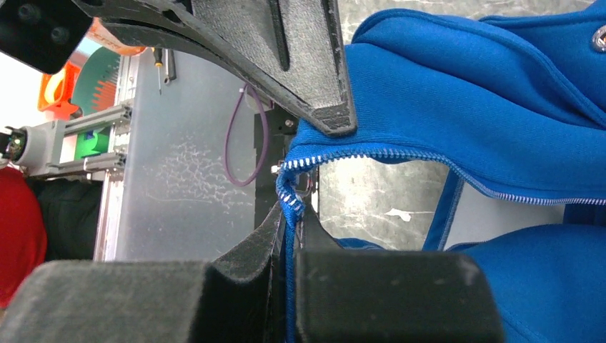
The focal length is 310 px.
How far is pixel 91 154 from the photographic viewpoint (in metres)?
0.792

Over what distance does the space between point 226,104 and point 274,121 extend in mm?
129

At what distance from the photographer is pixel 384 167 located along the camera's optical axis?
44.7 cm

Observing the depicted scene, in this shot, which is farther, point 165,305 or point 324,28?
point 324,28

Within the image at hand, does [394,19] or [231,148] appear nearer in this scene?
[394,19]

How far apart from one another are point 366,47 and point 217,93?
21.03 inches

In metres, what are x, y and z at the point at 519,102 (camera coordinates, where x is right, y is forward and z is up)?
(0.107, 0.156, 0.034)

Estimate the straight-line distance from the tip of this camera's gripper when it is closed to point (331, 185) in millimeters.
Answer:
332

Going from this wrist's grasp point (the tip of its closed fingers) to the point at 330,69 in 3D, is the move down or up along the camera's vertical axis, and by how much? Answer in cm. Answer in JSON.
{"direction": "up", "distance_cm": 5.9}

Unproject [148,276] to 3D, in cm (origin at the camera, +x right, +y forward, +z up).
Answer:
(-1.7, 3.2, -1.1)

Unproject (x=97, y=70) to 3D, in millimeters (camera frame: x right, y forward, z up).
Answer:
(-818, 1189, 386)

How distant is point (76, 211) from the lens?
2.742 feet

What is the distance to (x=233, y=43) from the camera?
0.123m

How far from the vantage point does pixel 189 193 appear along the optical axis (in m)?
0.613

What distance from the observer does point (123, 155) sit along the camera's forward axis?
73.3 centimetres

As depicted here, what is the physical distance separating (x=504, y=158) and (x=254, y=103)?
1.595ft

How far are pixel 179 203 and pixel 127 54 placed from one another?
1.452 feet

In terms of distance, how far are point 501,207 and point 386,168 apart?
149mm

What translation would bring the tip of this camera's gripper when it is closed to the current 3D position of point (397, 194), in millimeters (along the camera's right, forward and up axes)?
(129, 281, -15)

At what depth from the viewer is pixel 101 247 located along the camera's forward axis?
2.353ft

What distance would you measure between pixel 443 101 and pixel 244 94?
0.499 meters

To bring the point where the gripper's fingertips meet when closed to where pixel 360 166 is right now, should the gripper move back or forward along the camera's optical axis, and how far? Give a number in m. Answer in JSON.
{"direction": "forward", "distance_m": 0.314}

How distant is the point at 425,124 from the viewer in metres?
0.140

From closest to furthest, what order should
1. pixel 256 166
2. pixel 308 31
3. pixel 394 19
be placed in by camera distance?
1. pixel 308 31
2. pixel 394 19
3. pixel 256 166

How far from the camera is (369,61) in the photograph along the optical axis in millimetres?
143

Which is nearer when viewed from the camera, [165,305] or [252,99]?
[165,305]

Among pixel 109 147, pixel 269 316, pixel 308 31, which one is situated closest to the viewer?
pixel 269 316
